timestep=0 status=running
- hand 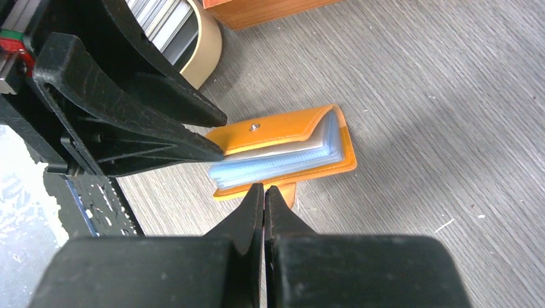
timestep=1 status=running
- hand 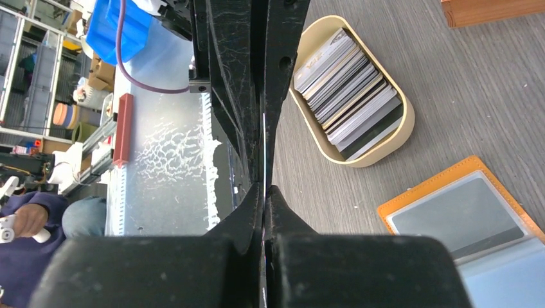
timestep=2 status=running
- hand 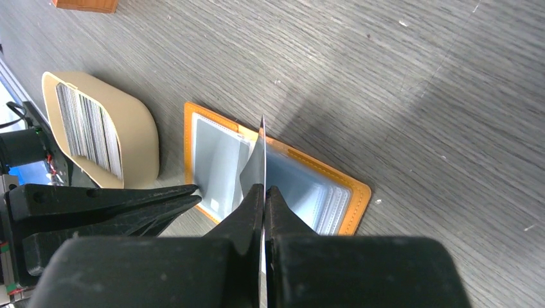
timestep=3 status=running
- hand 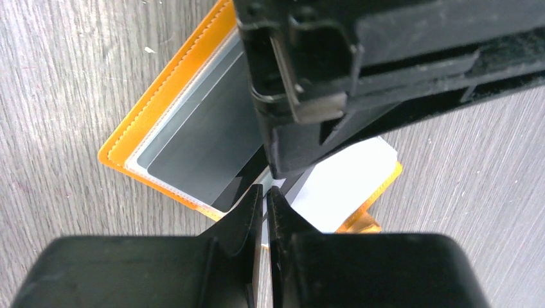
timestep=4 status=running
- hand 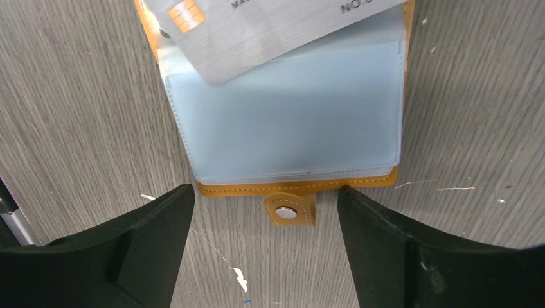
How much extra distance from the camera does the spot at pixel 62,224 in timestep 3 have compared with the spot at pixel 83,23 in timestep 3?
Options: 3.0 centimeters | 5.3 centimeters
3.0 centimeters
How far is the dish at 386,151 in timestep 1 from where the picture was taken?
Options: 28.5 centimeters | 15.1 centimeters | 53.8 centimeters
28.5 centimeters
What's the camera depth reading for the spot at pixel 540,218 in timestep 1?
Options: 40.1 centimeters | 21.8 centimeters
21.8 centimeters
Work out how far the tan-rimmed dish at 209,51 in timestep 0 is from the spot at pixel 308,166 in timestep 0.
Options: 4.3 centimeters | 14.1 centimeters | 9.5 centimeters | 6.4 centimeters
14.1 centimeters
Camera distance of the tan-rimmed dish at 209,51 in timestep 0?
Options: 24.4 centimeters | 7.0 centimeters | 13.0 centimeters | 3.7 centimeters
24.4 centimeters
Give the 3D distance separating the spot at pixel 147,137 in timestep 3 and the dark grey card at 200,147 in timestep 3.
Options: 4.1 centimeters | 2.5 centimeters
2.5 centimeters
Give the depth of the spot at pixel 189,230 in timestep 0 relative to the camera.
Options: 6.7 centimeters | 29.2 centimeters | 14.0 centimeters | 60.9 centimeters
29.2 centimeters
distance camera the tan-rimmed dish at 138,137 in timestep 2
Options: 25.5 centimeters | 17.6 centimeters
25.5 centimeters
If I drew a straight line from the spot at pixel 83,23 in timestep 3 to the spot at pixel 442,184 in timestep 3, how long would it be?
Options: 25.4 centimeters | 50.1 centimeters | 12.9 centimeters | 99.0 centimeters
25.4 centimeters
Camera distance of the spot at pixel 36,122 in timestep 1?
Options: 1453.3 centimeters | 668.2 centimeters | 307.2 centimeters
307.2 centimeters
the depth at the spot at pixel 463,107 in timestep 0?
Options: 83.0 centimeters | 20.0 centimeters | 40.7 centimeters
20.0 centimeters
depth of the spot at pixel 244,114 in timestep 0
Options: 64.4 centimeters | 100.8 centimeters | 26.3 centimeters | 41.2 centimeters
26.3 centimeters
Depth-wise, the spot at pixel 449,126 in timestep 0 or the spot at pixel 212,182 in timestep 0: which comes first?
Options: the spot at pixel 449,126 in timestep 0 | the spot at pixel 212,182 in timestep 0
the spot at pixel 449,126 in timestep 0
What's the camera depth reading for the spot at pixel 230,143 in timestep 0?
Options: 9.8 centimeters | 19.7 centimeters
19.7 centimeters
